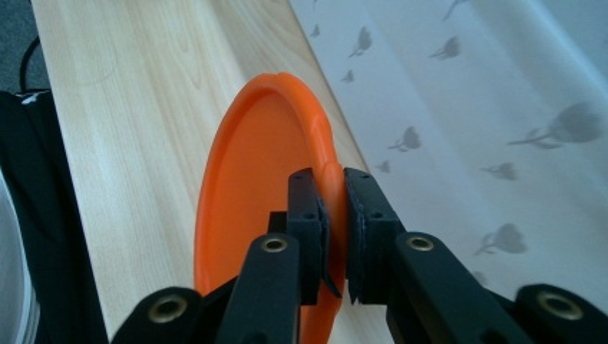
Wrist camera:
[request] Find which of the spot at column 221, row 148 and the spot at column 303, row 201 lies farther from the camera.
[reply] The spot at column 221, row 148 sits farther back.
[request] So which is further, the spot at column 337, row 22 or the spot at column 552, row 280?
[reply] The spot at column 337, row 22, by depth.
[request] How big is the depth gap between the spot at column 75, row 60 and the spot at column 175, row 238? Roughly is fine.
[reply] Something like 41 mm.
